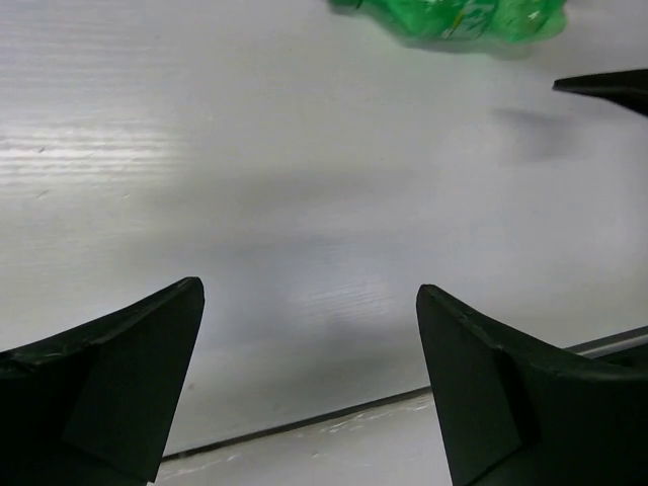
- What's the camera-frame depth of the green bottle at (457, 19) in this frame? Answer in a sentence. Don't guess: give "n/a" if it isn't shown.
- From the viewpoint of this photo, the green bottle at (457, 19) is 24.0 cm away.
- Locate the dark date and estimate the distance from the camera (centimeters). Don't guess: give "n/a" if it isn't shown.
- n/a
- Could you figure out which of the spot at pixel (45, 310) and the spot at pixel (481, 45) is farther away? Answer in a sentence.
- Looking at the spot at pixel (45, 310) and the spot at pixel (481, 45), the one further back is the spot at pixel (481, 45).
